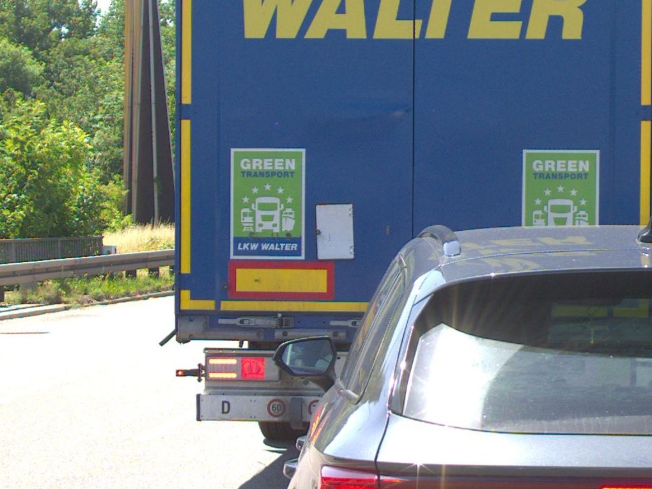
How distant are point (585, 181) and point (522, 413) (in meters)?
7.14

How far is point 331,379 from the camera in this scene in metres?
7.07

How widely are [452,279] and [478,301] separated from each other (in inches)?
17.2

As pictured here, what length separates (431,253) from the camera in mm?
5965

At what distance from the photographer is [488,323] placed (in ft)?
15.2

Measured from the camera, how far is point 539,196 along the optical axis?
1145 cm

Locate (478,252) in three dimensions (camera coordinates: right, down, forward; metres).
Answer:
(0.38, 0.02, 5.49)

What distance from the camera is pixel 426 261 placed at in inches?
226

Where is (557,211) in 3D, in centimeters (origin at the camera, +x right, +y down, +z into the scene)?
(121, -17, 1149)

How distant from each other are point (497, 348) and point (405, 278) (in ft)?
4.73

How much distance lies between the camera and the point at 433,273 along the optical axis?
532 cm

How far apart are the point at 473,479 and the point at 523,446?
12 cm

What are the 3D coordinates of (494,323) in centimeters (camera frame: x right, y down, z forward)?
(36, 17, 470)

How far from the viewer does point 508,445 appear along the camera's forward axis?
4286 millimetres

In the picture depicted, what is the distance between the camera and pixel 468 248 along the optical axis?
600 centimetres

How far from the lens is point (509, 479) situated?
167 inches
